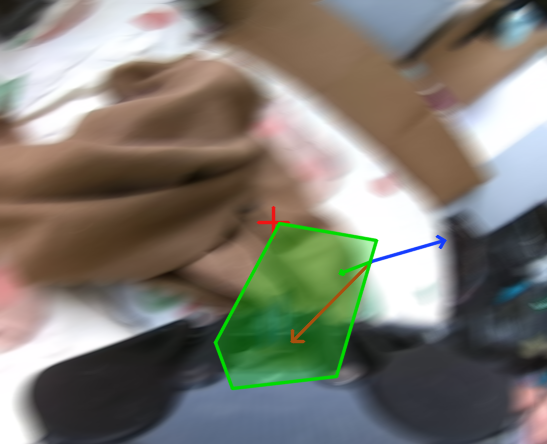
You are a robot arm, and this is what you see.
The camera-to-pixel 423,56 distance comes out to 54.9 cm.
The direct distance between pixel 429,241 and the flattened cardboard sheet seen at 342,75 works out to 43.8 cm.
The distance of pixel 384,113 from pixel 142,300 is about 60.4 cm.
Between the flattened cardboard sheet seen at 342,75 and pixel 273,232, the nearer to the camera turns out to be pixel 273,232.
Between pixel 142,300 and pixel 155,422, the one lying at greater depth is pixel 142,300.
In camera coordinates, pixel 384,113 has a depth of 50.2 cm.
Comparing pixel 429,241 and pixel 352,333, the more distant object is pixel 429,241.
